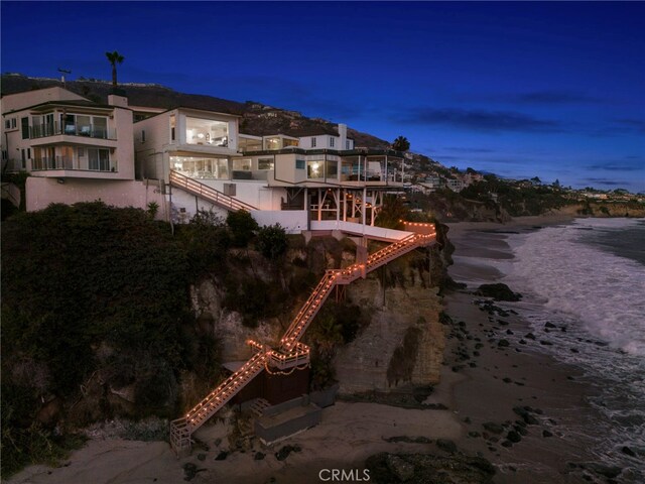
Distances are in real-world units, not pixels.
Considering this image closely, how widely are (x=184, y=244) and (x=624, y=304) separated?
46.5 metres

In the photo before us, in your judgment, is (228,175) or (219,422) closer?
(219,422)

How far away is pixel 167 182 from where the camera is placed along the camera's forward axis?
31.1 m

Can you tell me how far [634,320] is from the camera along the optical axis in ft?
131

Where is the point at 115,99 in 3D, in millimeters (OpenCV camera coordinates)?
(-16567, -11408, 32906)

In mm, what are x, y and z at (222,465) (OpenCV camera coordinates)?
(-4422, 9844, 18141)

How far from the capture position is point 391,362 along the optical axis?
25266mm

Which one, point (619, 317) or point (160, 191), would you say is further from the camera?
point (619, 317)

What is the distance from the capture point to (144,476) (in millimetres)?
17250

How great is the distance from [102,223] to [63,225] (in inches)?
73.1

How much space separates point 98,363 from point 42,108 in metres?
19.9

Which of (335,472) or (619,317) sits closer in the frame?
(335,472)

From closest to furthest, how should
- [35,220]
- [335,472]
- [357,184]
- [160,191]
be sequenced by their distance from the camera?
1. [335,472]
2. [35,220]
3. [160,191]
4. [357,184]

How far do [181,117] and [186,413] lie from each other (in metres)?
22.1

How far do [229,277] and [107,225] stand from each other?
7555mm

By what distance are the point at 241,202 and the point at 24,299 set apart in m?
15.2

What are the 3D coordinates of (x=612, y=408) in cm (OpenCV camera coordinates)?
(1747, 1005, 2480)

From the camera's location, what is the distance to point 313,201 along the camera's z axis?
3756cm

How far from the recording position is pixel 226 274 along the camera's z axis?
24.3 metres

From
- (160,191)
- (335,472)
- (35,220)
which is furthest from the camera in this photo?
(160,191)

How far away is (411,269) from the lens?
26.5 metres

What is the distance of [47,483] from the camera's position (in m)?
16.4

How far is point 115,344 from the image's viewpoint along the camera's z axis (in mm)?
19875
